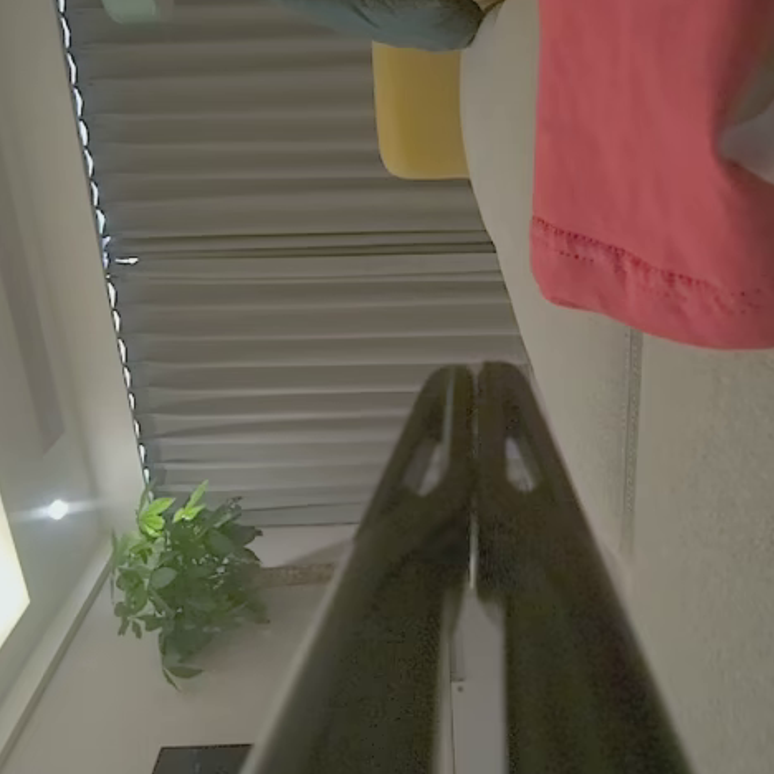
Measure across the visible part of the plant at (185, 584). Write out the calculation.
Actual size ≈ 61.5 cm
Opposite edges: (112, 591), (253, 579)
Apparent size = √((253 − 112)² + (591 − 579)²) = 142 px
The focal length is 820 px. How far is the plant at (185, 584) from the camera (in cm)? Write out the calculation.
Depth = focal length × actual size / apparent size = 820 × 61.5 / 142 = 355.1 cm
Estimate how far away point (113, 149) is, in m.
3.840
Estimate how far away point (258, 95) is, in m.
3.774
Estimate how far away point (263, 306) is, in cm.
411.6
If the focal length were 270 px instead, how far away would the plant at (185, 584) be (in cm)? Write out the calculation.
Depth = focal length × actual size / apparent size = 270 × 61.5 / 142 = 116.9 cm
